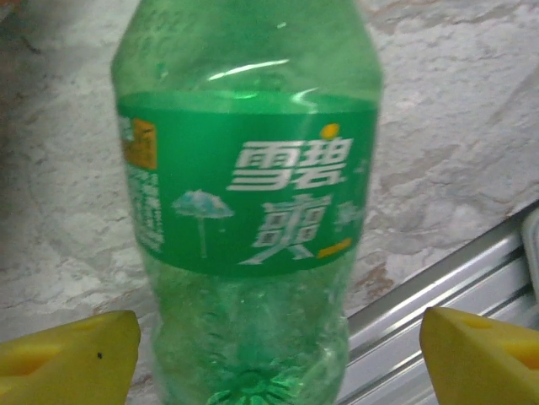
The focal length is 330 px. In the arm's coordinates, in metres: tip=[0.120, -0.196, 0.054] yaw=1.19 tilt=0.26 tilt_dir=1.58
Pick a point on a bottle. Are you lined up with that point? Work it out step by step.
Bottle: at (248, 99)
Going straight down, the gripper lands at: (251, 253)
Offset right in the image ~ -0.009 m
Offset up in the image ~ 0.062 m
Image right, in the arm's axes = (cos(yaw), sin(yaw)) = (cos(1.19), sin(1.19)) = (0.372, 0.928)
Image up, in the arm's axes = (-sin(yaw), cos(yaw)) = (-0.928, 0.372)
Move = offset right * image right + offset up * image up = -0.009 * (0.372, 0.928) + 0.062 * (-0.928, 0.372) = (-0.061, 0.015) m
New position = tip + move = (0.120, -0.196) + (-0.061, 0.015) = (0.059, -0.181) m
Length of the move = sqrt((-0.061)**2 + 0.015**2) = 0.063 m
Lined up (within 0.02 m)? 0.063 >= 0.02, so no
